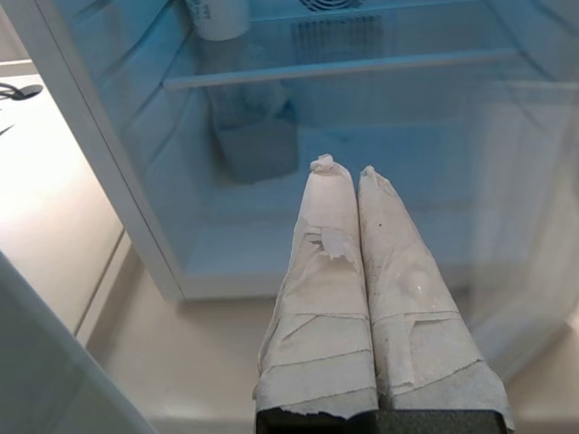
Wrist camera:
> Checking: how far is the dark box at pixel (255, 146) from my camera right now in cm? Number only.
49.3
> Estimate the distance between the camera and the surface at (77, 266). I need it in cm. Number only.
55.3
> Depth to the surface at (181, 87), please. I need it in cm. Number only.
40.4
